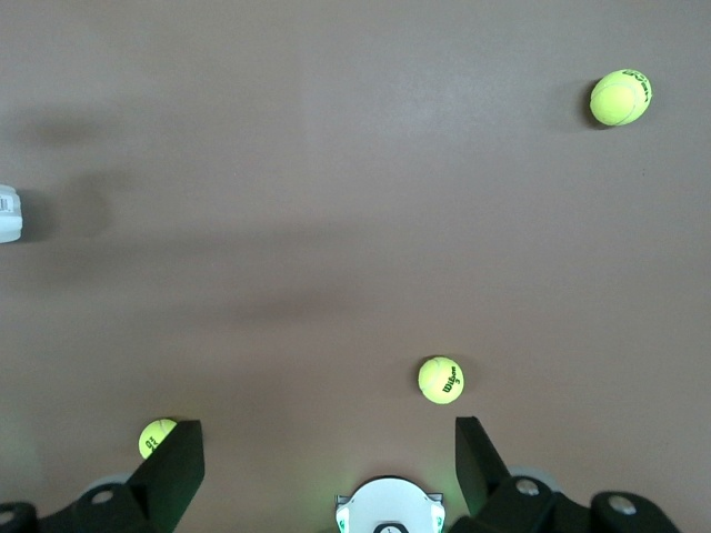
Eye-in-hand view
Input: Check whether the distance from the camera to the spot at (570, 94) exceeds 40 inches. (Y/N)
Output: N
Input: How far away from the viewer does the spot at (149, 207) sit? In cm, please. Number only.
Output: 63.4
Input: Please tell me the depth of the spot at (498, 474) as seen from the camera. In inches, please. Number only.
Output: 4.5
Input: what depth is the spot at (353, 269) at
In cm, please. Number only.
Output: 65.0
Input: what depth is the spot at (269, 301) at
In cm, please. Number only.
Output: 66.7
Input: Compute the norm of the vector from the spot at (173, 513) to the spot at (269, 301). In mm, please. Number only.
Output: 551
